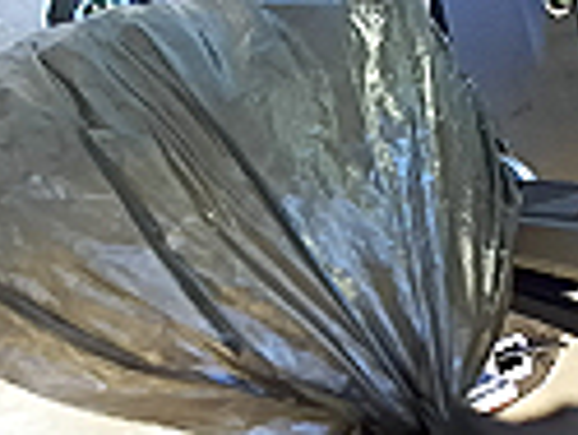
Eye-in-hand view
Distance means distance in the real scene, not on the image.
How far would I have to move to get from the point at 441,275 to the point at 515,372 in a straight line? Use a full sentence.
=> The distance of the point at 441,275 from the point at 515,372 is about 17.7 inches.
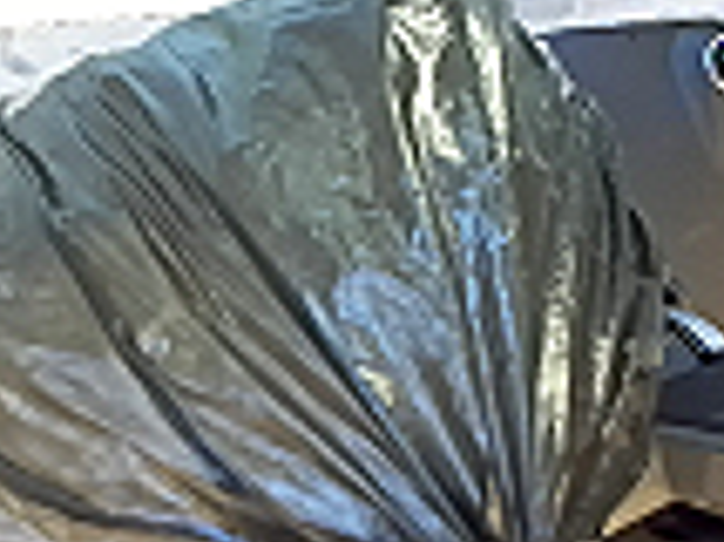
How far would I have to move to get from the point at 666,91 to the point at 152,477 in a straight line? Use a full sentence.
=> The distance of the point at 666,91 from the point at 152,477 is about 22.2 inches.
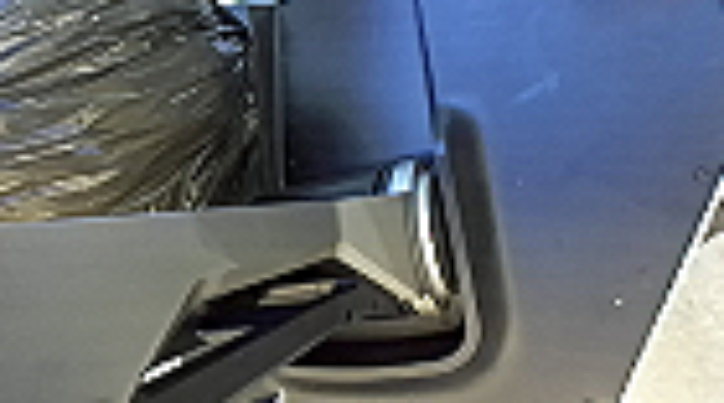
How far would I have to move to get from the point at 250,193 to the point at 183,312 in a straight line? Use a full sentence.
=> The distance of the point at 250,193 from the point at 183,312 is about 8.9 inches.
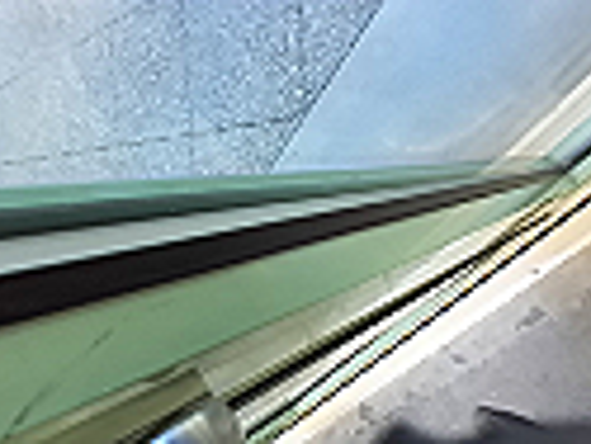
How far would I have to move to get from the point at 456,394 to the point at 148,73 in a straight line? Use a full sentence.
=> The distance of the point at 456,394 from the point at 148,73 is about 50.9 inches.
